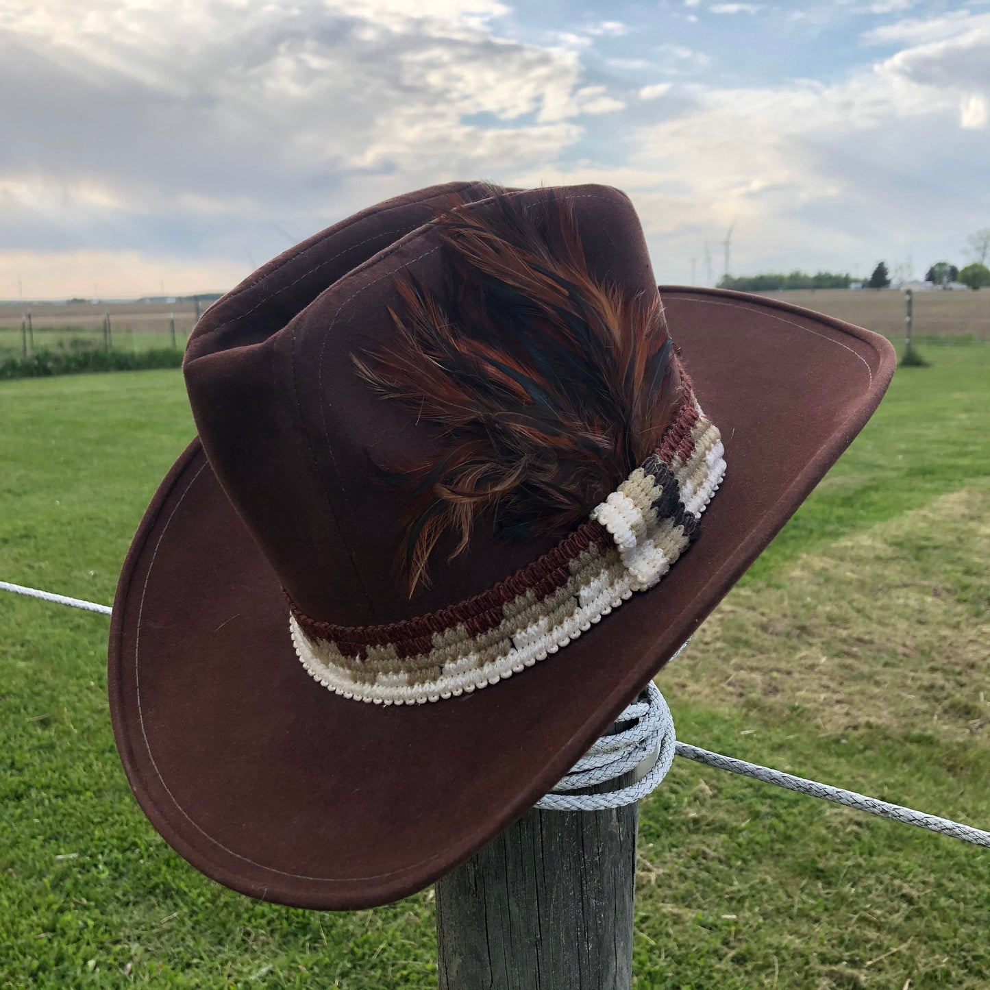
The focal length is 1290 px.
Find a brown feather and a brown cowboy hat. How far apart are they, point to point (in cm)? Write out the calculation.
Brown feather: at (521, 379), depth: about 48.0 cm
Brown cowboy hat: at (447, 527), depth: about 48.0 cm
Gap across the image: about 6.1 cm
Depth gap = 48.0 - 48.0 = 0.0 cm
Total distance = sqrt(gap across the image^2 + depth gap^2) = sqrt(6.1^2 + 0.0^2) = 6.1 cm
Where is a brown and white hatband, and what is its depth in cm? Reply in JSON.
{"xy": [533, 590], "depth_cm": 48.7}
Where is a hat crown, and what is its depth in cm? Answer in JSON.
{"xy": [338, 421], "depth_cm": 47.7}
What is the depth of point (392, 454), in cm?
48.0
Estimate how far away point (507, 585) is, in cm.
48.8
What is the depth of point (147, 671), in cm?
62.1
